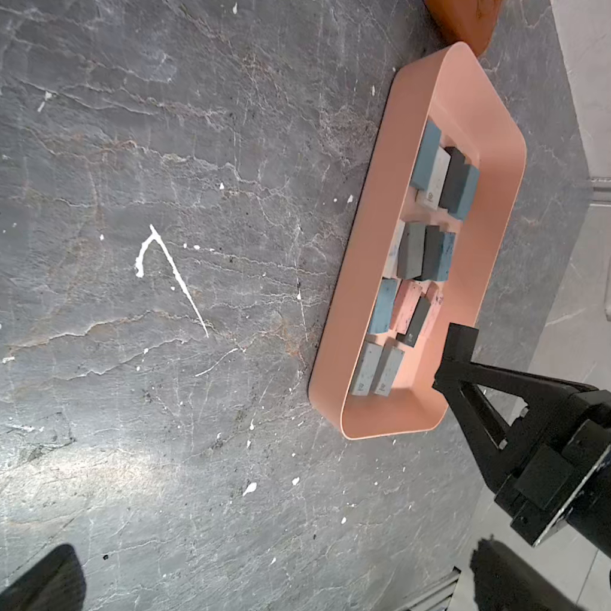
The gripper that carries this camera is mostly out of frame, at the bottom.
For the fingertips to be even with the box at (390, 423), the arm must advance 0.225 meters.
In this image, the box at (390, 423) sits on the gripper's right.
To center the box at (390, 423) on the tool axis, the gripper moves 0.098 meters to the right and 0.131 meters down.
